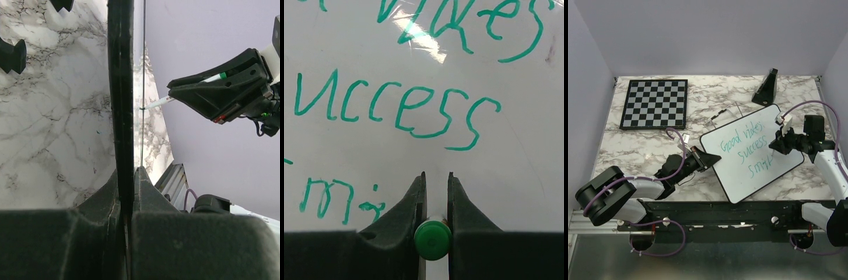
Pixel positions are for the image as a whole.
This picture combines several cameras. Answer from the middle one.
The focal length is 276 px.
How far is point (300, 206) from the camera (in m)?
0.209
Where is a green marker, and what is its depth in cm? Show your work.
Location: (432, 239)
Endpoints: (415, 244), (450, 232)
Size in the image = √((450 − 415)² + (244 − 232)²) = 37 px
Actual size ≈ 1.1 cm
Depth = focal length × actual size / size in the image = 276 × 1.1 / 37 = 8.2 cm
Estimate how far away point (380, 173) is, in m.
0.197
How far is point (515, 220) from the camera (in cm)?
20.6
